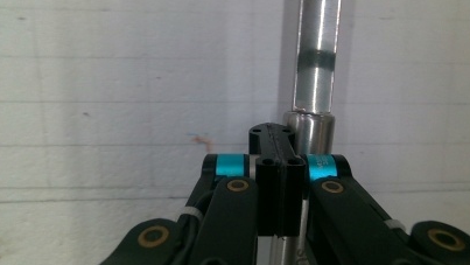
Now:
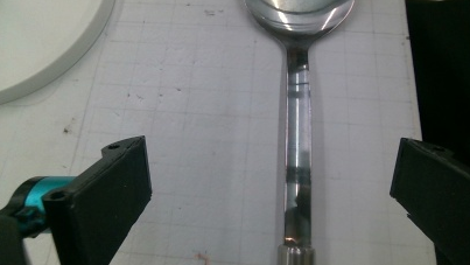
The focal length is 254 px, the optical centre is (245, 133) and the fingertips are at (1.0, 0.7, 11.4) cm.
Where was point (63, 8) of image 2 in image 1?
out of view
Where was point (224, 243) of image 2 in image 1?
[230, 120]
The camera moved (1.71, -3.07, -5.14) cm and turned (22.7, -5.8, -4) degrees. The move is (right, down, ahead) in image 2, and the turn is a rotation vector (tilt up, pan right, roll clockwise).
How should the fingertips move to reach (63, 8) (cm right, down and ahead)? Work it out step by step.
In image 1: out of view, so can't triangulate
Depth by eye ≈ 20.5 cm
Right of the camera ≈ -14.8 cm
Down from the camera ≈ -10.2 cm
Offset = (right, down, depth) - fingertips = (-14.8, -10.2, 20.5) - (1.0, 0.7, 11.4) = (-15.8, -10.9, 9.1) cm
If I closed now, would that point be between the fingertips? no
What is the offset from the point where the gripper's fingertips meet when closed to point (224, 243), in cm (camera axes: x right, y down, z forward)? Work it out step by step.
In image 1: (230, 120)
Lens distortion: small
With the camera's turn undone = (230, 120) rotated by (-22.7, 5.8, 4) degrees = (253, 224)
Parallax in x = 253 - 224 = 29 px
Pixels from centre = 253 - 245 = 8 px
Depth = (focal length * move right - pixels from centre * move ahead) / parallax = (254 * 1.71 - 8 * (-5.14)) / 29 = (434.34 - (-41.12)) / 29 = 475.46 / 29 = 16.4 cm
Right of the camera = (x - centre x) * depth / focal length = (224 - 245) * 16.4 / 254 = -1.4 cm
Down from the camera = (y - centre y) * depth / focal length = (243 - 133) * 16.4 / 254 = 7.1 cm
Offset = (right, down, depth) - fingertips = (-1.4, 7.1, 16.4) - (1.0, 0.7, 11.4) = (-2.4, 6.4, 5.0) cm
If I closed now, would that point be between the fingertips? no
